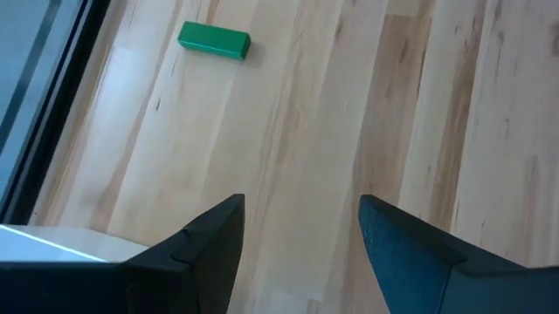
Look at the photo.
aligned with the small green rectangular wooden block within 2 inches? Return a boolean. false
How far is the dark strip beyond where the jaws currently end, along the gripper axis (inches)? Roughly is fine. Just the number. 10
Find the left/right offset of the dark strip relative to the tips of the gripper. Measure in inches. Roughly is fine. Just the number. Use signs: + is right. -12
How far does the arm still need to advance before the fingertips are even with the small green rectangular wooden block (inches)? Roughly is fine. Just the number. 9
